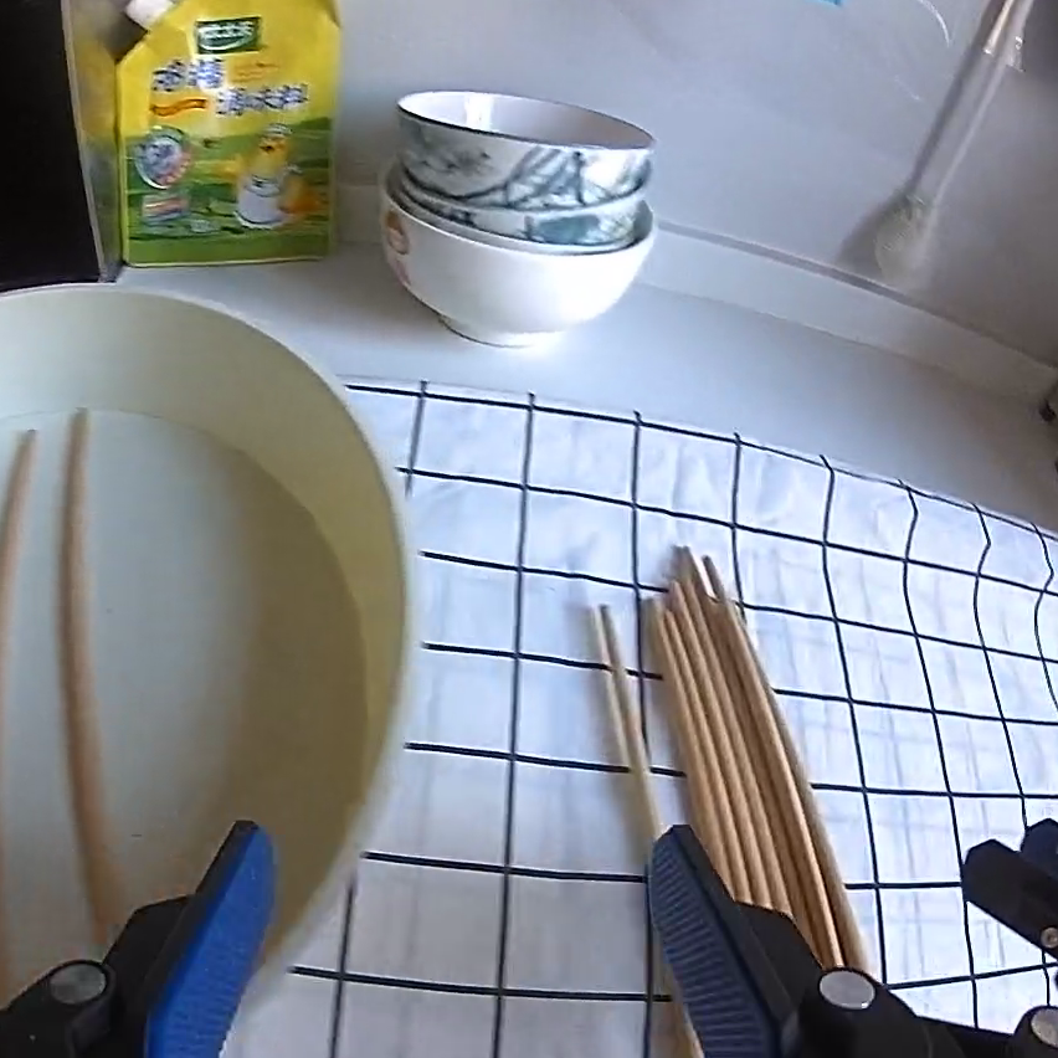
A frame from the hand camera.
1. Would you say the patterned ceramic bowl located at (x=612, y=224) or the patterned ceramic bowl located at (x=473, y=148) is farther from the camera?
patterned ceramic bowl located at (x=612, y=224)
